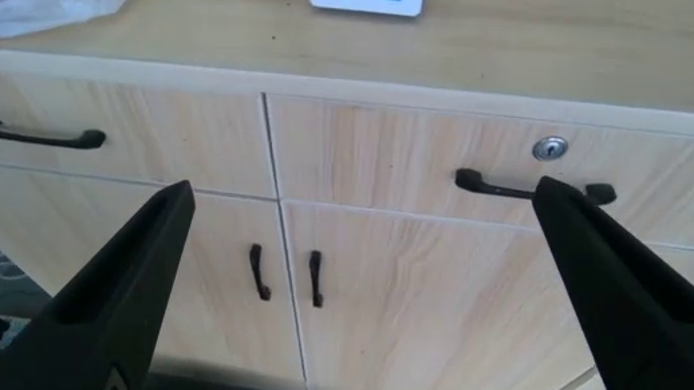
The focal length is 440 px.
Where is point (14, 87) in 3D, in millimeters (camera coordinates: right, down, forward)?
(-283, -91, 367)

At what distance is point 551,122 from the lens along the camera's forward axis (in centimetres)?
33.0

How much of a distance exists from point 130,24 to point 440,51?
0.25 metres

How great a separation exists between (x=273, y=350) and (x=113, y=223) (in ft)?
1.38

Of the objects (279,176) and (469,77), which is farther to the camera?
(279,176)

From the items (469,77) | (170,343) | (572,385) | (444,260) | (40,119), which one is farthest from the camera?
(170,343)

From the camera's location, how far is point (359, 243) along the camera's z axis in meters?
0.49

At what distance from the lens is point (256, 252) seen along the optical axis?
1.718 feet

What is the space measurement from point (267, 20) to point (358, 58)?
0.291ft

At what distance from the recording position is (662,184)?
0.36m

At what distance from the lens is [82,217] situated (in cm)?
52.4

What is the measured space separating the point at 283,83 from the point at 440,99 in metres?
0.12

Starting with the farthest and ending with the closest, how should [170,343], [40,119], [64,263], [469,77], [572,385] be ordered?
[170,343] → [572,385] → [64,263] → [40,119] → [469,77]

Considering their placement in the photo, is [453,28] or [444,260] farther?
[444,260]

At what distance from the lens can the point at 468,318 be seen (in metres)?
0.60

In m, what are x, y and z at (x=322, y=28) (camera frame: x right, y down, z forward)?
(-0.021, -0.136, 0.365)

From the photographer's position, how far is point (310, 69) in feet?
1.10

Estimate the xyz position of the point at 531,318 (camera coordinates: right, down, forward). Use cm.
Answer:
(24.3, 16.4, 58.1)

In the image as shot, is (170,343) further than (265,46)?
Yes

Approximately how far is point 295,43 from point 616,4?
290 mm

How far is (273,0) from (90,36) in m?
0.15

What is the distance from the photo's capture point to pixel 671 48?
36.7cm

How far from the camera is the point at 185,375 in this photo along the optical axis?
1070 millimetres
